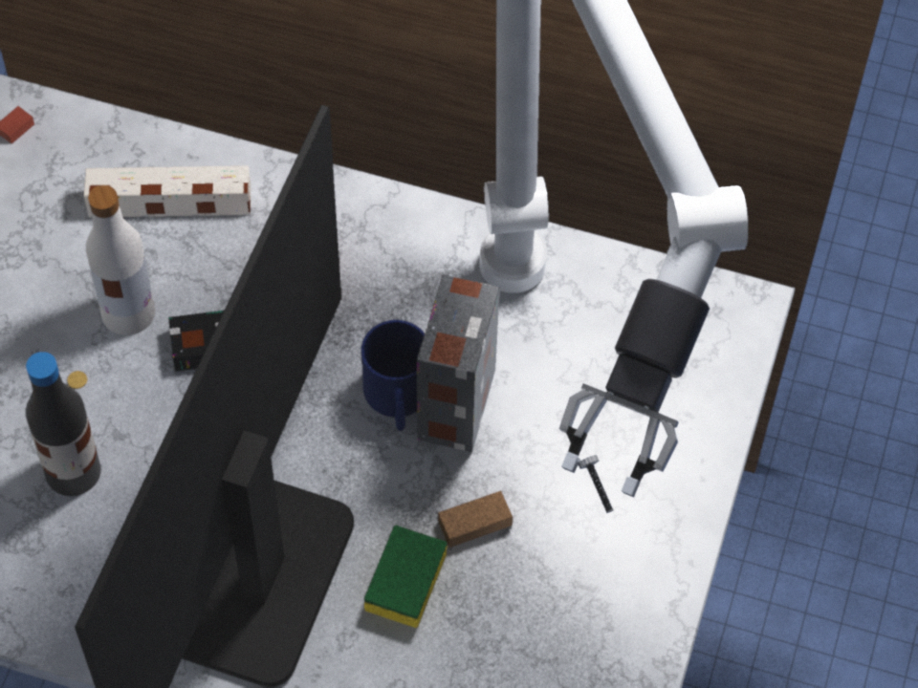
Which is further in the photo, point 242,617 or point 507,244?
point 507,244

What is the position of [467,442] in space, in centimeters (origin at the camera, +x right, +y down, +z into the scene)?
(0.9, 10.6, 244.4)

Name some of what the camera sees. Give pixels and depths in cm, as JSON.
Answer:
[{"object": "block", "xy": [15, 124], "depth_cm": 265.2}, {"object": "box", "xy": [475, 519], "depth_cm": 239.6}]

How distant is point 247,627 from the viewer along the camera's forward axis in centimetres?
234.5

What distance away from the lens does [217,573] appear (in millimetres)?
2232

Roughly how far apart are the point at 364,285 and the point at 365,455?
21.5cm

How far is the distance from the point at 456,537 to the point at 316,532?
148mm

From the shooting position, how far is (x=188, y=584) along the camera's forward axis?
7.000 feet

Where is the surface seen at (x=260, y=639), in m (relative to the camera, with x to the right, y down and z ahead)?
(-0.204, 0.304, 2.339)

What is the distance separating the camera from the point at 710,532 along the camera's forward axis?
2.42m

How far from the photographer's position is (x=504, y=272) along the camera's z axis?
2.54 metres

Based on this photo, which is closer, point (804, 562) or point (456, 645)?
point (456, 645)

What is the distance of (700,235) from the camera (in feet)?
6.64

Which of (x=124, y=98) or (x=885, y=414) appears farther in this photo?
(x=885, y=414)

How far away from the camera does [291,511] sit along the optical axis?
7.913 ft

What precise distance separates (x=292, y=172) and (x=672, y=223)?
0.35 meters

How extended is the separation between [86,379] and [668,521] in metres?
0.65

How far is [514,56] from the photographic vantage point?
227.7cm
